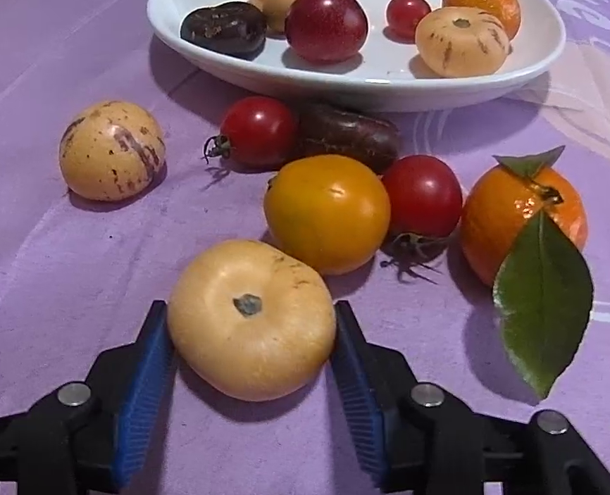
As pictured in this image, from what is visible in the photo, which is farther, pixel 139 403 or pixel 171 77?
pixel 171 77

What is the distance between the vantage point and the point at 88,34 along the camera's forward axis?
0.267 m

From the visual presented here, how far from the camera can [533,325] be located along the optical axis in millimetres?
107

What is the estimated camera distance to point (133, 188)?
159 millimetres

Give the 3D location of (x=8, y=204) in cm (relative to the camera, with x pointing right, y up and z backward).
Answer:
(-13.7, 1.7, -16.6)

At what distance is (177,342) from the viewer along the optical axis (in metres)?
0.109

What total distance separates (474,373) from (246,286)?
3.09 inches

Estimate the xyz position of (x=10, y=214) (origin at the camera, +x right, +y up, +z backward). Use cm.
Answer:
(-13.3, 1.3, -16.3)

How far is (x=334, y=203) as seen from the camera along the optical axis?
124mm

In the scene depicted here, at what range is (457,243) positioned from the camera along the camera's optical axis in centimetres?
15.6

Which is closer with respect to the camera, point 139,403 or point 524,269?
point 139,403

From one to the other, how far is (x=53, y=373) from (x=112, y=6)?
311 mm

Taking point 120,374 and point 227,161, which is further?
point 227,161

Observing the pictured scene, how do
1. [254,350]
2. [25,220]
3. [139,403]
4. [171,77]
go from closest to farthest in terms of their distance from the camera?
[139,403] < [254,350] < [25,220] < [171,77]

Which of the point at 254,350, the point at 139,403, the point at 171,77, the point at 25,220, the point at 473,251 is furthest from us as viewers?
the point at 171,77

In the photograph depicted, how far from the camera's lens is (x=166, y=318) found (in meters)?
0.111

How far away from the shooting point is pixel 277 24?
0.220m

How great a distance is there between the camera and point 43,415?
0.065 meters

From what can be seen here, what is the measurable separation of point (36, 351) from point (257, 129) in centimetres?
11.6

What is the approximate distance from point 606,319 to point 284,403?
0.123 m

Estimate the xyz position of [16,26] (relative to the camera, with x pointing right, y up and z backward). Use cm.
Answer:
(-26.4, 20.3, -29.6)

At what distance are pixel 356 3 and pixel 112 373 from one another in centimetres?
19.1
